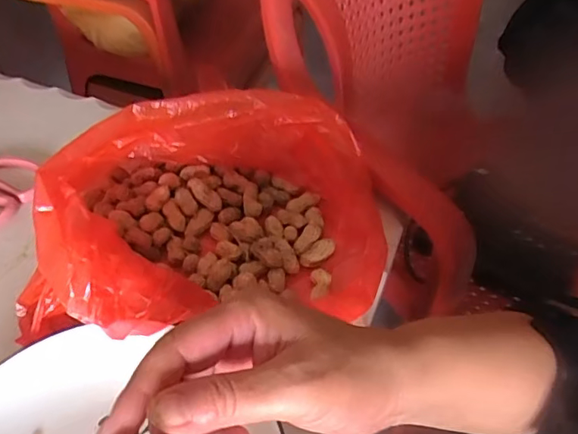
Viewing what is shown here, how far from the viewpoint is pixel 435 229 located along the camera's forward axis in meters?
0.405

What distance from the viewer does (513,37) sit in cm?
70.6

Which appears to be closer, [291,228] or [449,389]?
[449,389]

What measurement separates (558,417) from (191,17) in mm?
836

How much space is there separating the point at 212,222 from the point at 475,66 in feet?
1.642

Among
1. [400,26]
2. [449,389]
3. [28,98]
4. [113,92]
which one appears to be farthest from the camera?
[113,92]

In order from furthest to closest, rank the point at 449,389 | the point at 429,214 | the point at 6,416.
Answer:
the point at 429,214 > the point at 6,416 > the point at 449,389

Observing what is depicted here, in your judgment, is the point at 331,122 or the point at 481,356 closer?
the point at 481,356

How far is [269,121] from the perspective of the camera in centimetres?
40.4

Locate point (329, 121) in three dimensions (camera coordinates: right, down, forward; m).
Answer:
(0.032, -0.077, 0.420)

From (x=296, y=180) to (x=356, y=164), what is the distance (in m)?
0.051

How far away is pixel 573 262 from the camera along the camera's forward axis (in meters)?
0.618

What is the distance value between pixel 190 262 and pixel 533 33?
1.904 feet

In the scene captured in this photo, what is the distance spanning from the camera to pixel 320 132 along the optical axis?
42.6cm

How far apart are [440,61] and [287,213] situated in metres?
0.426

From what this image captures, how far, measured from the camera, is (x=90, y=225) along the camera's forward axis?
31.2cm

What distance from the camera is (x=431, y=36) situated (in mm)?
704

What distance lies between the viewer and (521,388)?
25.8 cm

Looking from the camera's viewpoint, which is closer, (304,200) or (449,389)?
(449,389)

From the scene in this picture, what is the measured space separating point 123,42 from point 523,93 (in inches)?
22.64

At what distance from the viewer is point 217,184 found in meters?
0.431

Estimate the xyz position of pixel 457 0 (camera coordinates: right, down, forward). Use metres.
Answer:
(0.223, -0.287, 0.692)

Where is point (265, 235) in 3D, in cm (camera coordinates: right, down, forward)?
(-1.9, 1.5, 41.0)
